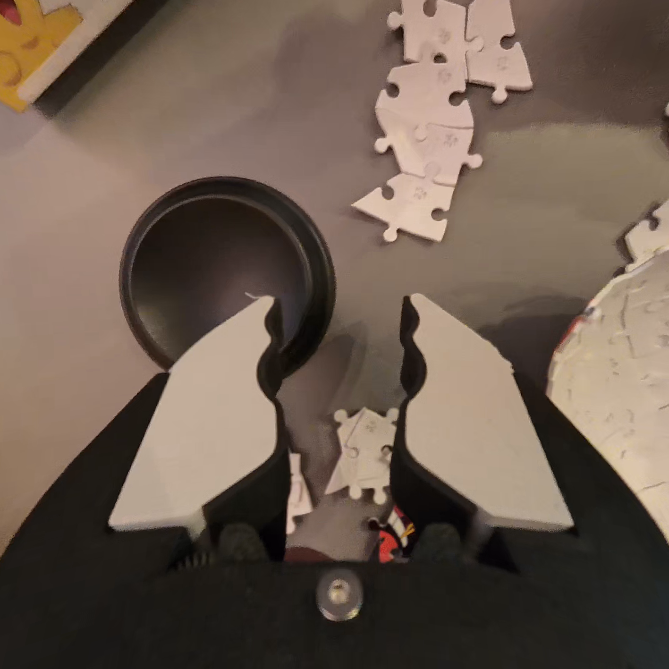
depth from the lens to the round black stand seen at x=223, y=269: 6.0 inches
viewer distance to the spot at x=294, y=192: 6.4 inches
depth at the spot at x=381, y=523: 7.1 inches
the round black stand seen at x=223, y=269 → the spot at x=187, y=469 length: 3.9 inches
